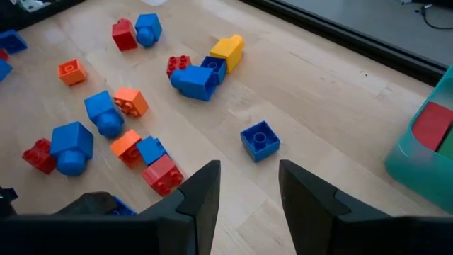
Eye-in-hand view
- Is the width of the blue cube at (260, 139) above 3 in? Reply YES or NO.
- NO
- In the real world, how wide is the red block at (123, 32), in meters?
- A gripper closing on the red block at (123, 32) needs an opening of about 0.036 m.
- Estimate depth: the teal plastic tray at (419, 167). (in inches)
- The distance from the camera to the teal plastic tray at (419, 167) is 7.6 in.
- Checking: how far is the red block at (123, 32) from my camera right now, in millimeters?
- The camera is separated from the red block at (123, 32) by 383 mm.
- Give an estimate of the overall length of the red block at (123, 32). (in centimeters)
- In real life, the red block at (123, 32) is about 5.7 cm long.
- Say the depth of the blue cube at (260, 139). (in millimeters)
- The range from the camera to the blue cube at (260, 139) is 254 mm.
